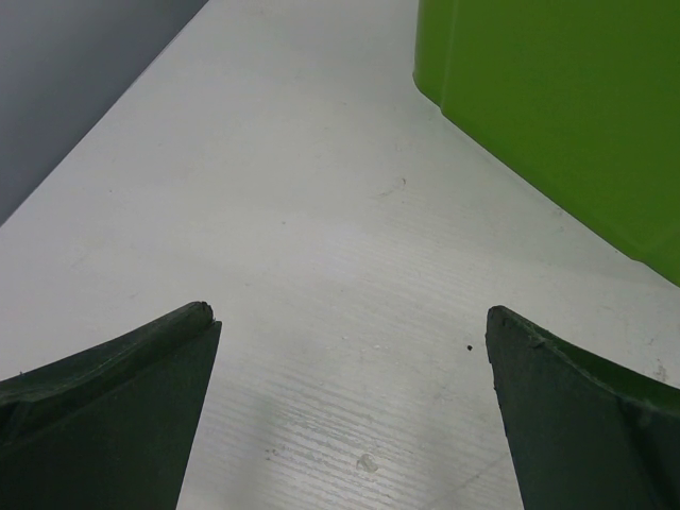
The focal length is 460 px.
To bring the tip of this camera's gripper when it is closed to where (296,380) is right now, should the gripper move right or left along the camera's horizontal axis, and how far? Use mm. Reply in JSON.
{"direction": "left", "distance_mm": 22}

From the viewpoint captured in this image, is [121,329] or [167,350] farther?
[121,329]

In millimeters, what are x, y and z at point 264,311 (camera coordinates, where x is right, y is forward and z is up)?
(-37, 228, -28)

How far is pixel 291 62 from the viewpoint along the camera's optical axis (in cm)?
32.5

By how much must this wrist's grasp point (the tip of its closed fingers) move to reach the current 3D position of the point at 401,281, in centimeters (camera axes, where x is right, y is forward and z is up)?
(2.9, 8.6, 0.5)

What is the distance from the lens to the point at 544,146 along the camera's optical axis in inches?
9.50

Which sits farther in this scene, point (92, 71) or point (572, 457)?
point (92, 71)

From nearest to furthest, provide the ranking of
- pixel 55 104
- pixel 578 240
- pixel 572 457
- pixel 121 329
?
pixel 572 457
pixel 121 329
pixel 578 240
pixel 55 104

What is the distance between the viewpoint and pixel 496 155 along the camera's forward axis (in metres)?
0.275

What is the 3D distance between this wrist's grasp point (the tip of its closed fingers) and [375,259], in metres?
0.095

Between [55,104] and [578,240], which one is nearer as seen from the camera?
[578,240]

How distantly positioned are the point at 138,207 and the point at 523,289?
0.213 m

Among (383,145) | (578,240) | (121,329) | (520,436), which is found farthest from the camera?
(383,145)

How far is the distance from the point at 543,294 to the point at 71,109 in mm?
318

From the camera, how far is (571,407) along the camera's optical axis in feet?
0.273

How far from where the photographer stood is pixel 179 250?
248 millimetres

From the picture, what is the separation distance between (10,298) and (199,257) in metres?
0.094

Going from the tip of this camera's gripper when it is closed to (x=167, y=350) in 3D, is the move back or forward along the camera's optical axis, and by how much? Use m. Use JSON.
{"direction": "back", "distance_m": 0.034}

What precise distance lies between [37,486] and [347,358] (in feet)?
0.500

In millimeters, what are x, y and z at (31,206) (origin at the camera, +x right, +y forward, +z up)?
(-172, 264, 27)

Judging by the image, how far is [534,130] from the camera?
0.240 m

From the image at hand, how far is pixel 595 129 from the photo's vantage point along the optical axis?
210 millimetres

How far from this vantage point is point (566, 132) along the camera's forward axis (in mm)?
224

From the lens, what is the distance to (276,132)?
290 mm

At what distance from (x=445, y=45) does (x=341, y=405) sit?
0.203 meters

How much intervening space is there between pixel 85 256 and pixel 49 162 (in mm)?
98

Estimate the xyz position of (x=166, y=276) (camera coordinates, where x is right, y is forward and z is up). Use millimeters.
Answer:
(-88, 240, -11)
